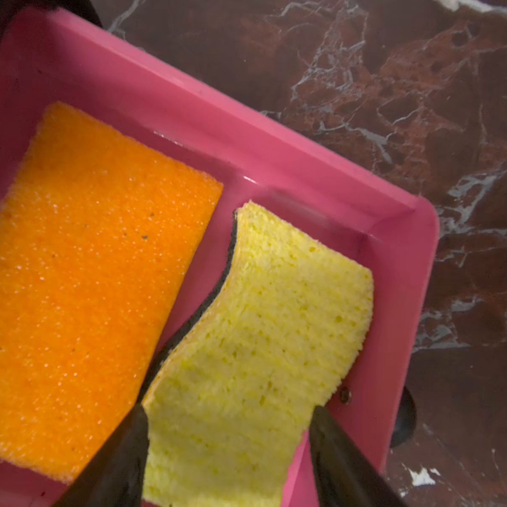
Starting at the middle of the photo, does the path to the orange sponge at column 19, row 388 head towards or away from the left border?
towards
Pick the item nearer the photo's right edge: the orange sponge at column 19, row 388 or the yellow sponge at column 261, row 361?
the yellow sponge
